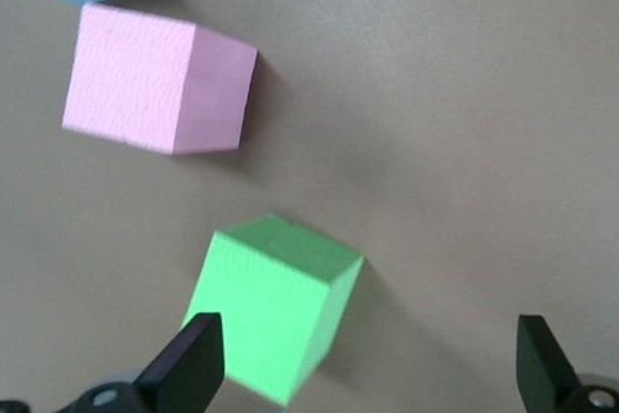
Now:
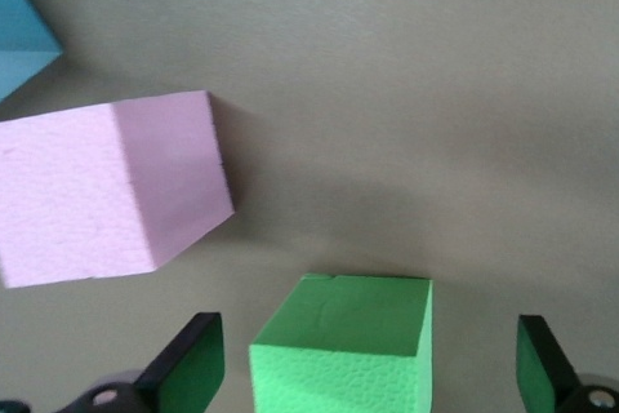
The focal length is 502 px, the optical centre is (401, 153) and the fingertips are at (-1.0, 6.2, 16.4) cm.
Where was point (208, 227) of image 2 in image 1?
[218, 146]
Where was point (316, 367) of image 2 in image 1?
[254, 264]
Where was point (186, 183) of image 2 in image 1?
[217, 106]
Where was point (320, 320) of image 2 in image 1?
[270, 240]
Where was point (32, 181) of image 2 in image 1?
[115, 57]
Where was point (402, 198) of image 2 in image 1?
[367, 184]
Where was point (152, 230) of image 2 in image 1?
[183, 125]
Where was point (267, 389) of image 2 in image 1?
[212, 268]
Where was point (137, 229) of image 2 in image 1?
[173, 119]
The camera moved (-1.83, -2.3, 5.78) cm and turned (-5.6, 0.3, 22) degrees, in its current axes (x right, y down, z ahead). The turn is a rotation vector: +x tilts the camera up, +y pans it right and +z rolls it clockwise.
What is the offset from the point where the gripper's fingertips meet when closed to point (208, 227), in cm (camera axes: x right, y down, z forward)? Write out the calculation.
Match in image 1: (218, 146)
Lens distortion: small
With the camera's turn undone = (218, 146) rotated by (5.6, -0.3, -22) degrees = (217, 168)
Parallax in y = 168 - 227 = -59 px
Pixels from centre = 168 - 153 = 15 px
Depth = (focal length · move down - pixels from centre · move ahead) / parallax = (502 · (-2.3) - 15 · 5.78) / (-59) = (-1154.6 - 86.7) / (-59) = -1241.3 / (-59) = 21.0 cm
Right of the camera = (x - centre x) · depth / focal length = (208 - 401) · 21.0 / 502 = -8.1 cm
Down from the camera = (y - centre y) · depth / focal length = (227 - 153) · 21.0 / 502 = 3.1 cm
Offset = (right, down, depth) - fingertips = (-8.1, 3.1, 21.0) - (-1.0, 6.2, 16.4) = (-7.1, -3.1, 4.6) cm
Between the fingers? no
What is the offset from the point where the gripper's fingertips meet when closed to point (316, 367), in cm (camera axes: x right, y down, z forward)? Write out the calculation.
Match in image 1: (254, 264)
Lens distortion: small
With the camera's turn undone = (254, 264) rotated by (5.6, -0.3, -22) degrees = (296, 261)
Parallax in y = 261 - 367 = -106 px
Pixels from centre = 261 - 153 = 108 px
Depth = (focal length · move down - pixels from centre · move ahead) / parallax = (502 · (-2.3) - 108 · 5.78) / (-106) = (-1154.6 - 624.24) / (-106) = -1778.84 / (-106) = 16.8 cm
Right of the camera = (x - centre x) · depth / focal length = (316 - 401) · 16.8 / 502 = -2.8 cm
Down from the camera = (y - centre y) · depth / focal length = (367 - 153) · 16.8 / 502 = 7.2 cm
Offset = (right, down, depth) - fingertips = (-2.8, 7.2, 16.8) - (-1.0, 6.2, 16.4) = (-1.8, 1.0, 0.4) cm
Between the fingers? yes
